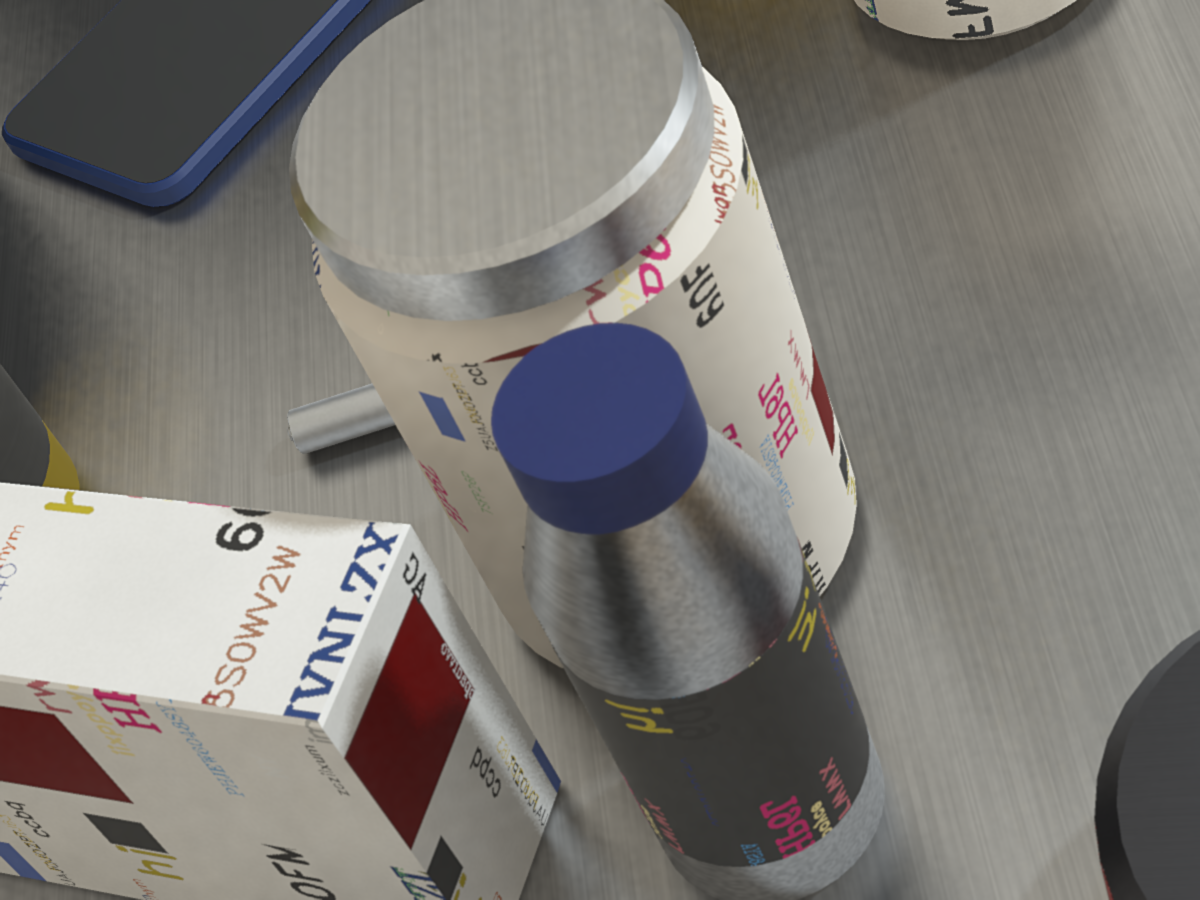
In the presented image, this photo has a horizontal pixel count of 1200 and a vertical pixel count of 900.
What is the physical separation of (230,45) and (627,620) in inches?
12.18

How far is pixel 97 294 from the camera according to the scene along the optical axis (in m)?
0.56

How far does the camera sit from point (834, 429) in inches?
16.93

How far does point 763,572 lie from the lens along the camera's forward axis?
34.2 cm

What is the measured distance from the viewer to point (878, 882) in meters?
0.40

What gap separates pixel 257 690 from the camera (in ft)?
1.16

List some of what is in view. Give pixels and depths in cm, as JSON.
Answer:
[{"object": "jar", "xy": [549, 226], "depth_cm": 34.6}]

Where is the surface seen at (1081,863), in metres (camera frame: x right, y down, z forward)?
(0.084, 0.072, 0.389)

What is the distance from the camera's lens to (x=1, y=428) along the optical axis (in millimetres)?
487

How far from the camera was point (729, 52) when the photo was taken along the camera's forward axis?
549mm

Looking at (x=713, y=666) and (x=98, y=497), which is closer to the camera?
(x=713, y=666)

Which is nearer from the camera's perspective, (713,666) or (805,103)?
(713,666)

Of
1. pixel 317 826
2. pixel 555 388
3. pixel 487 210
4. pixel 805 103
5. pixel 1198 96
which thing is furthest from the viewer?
pixel 805 103

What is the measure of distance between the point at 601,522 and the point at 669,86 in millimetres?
77

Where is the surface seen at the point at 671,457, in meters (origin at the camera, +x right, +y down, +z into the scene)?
(0.010, 0.001, 0.322)

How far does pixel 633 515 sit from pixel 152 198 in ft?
0.93

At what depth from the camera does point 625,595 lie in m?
0.34

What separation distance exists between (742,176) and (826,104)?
16.3 cm
